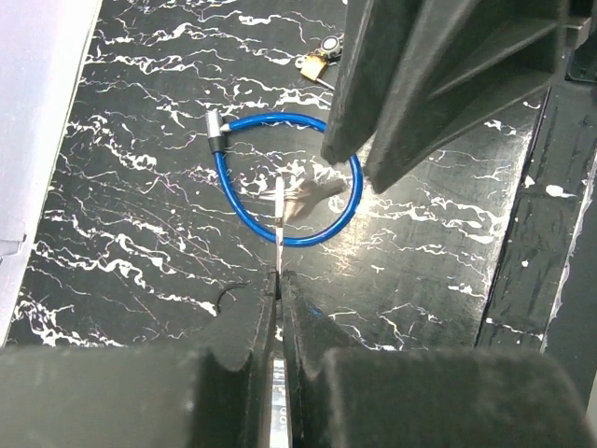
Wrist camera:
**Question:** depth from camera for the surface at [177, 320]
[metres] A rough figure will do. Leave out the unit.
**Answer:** 0.59

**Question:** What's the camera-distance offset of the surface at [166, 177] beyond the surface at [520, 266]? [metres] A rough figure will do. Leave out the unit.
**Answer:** 0.14

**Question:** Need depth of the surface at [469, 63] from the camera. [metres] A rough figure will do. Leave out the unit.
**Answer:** 0.14

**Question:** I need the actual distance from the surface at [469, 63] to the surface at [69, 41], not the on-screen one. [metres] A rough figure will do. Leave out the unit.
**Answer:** 0.75

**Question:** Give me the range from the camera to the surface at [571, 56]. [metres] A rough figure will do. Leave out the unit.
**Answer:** 0.48

